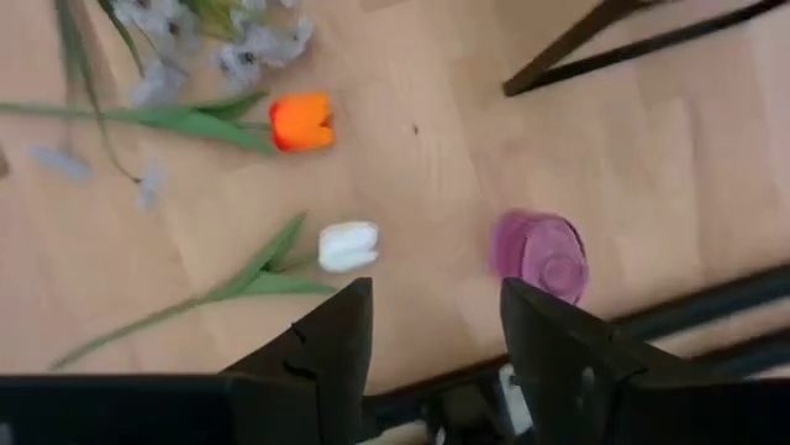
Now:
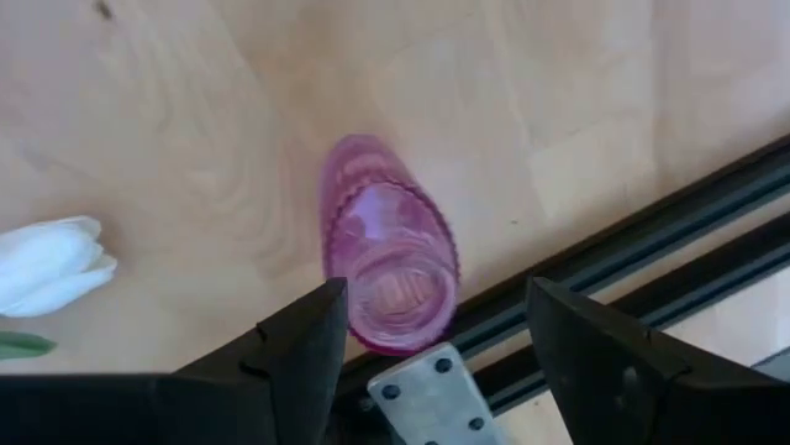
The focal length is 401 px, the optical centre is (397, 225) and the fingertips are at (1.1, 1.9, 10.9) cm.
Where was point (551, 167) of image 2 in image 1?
[630, 250]
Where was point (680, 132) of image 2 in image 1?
[717, 241]
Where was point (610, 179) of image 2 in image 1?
[670, 267]
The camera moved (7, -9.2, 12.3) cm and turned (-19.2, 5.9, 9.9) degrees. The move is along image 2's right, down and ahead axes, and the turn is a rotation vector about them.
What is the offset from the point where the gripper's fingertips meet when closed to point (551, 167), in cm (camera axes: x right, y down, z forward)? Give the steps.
Match in image 1: (630, 250)
Lens distortion: small
Corrected for the turn = (630, 250) rotated by (19.2, -5.9, -9.9) degrees = (577, 78)
Parallax in y = 78 - 167 = -89 px
Pixels from centre = 78 - 225 = -147 px
Depth = (focal length × move down - pixels from centre × move ahead) / parallax = (401 × (-9.2) - (-147) × 12.3) / (-89) = (-3689.2 - (-1808.1)) / (-89) = -1881.1 / (-89) = 21.1 cm
Right of the camera = (x - centre x) × depth / focal length = (551 - 397) × 21.1 / 401 = 8.1 cm
Down from the camera = (y - centre y) × depth / focal length = (167 - 225) × 21.1 / 401 = -3.1 cm
Offset = (right, down, depth) - fingertips = (8.1, -3.1, 21.1) - (1.1, 1.9, 10.9) = (7.0, -5.0, 10.2) cm
Between the fingers? no
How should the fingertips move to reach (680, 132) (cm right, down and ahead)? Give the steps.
Match in image 1: (717, 241)
Lens distortion: small
Corrected for the turn = (717, 241) rotated by (19.2, -5.9, -9.9) degrees = (659, 55)
Parallax in y = 55 - 132 = -77 px
Pixels from centre = 55 - 225 = -170 px
Depth = (focal length × move down - pixels from centre × move ahead) / parallax = (401 × (-9.2) - (-170) × 12.3) / (-77) = (-3689.2 - (-2091)) / (-77) = -1598.2 / (-77) = 20.8 cm
Right of the camera ≈ 14.9 cm
Down from the camera ≈ -4.9 cm
Offset = (right, down, depth) - fingertips = (14.9, -4.9, 20.8) - (1.1, 1.9, 10.9) = (13.8, -6.8, 9.9) cm
Between the fingers? no
